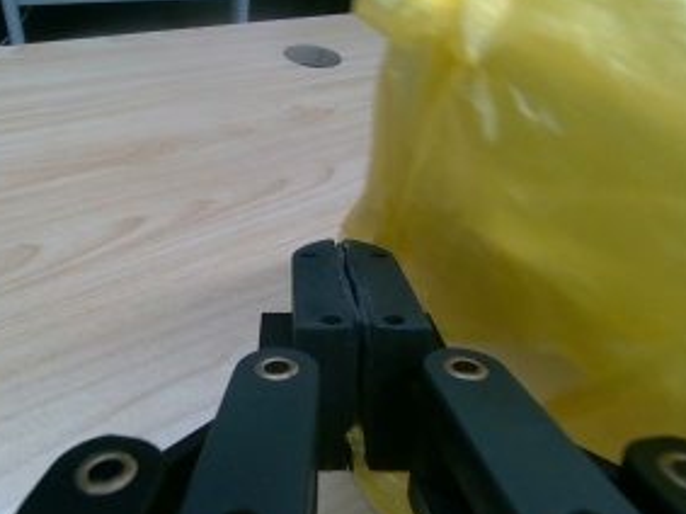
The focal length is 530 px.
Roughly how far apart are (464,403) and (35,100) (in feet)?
1.140

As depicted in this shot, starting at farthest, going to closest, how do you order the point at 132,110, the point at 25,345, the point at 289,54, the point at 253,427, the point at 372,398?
the point at 289,54
the point at 132,110
the point at 25,345
the point at 372,398
the point at 253,427

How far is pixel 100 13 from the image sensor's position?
1817 mm

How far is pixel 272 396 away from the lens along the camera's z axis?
6.6cm

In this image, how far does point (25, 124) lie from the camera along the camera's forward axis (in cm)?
29.3

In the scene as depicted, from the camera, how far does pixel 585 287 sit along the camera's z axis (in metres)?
0.098

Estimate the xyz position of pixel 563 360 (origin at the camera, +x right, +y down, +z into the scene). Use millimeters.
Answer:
(42, 20, 105)

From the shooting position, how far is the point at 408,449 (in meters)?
0.084

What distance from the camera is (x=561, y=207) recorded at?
10.0 centimetres

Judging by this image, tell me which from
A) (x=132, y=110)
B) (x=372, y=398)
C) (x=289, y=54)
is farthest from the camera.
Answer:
(x=289, y=54)

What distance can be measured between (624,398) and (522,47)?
6.5 cm

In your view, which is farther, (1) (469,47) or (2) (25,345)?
(2) (25,345)

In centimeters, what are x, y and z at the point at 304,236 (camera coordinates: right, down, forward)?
(-2.0, -1.0, 26.5)

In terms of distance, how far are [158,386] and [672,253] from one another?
0.160 meters

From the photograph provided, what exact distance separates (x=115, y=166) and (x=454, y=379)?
25.9cm

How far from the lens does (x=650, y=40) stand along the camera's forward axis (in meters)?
0.095

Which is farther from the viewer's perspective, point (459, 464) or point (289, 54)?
point (289, 54)

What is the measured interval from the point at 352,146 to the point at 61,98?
0.192m

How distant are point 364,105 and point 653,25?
0.305 meters

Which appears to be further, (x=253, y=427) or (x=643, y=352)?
(x=643, y=352)

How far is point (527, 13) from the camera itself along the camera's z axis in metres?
0.103

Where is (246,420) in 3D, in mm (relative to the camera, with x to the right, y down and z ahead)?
(-12, 20, 62)

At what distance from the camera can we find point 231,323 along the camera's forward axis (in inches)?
8.40
